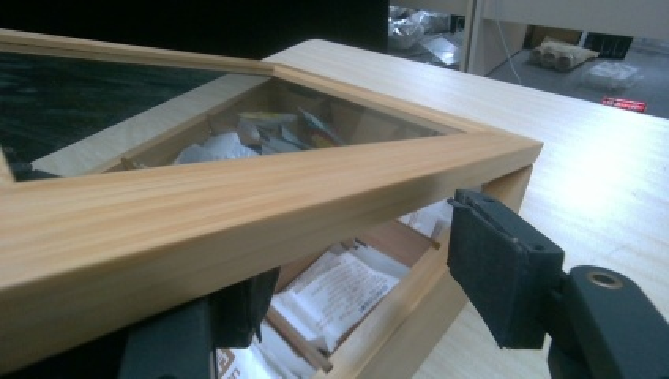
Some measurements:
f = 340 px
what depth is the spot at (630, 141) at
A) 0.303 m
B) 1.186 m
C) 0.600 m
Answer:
A
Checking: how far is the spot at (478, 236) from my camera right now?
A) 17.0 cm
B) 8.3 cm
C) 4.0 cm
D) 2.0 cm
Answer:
B
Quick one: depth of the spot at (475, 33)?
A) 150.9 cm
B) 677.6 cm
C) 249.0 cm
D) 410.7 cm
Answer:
A
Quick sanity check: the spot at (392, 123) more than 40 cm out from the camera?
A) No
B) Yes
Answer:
A
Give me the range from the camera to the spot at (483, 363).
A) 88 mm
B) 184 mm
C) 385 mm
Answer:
B
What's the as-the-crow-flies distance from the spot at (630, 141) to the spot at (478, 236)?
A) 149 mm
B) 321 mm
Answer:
B
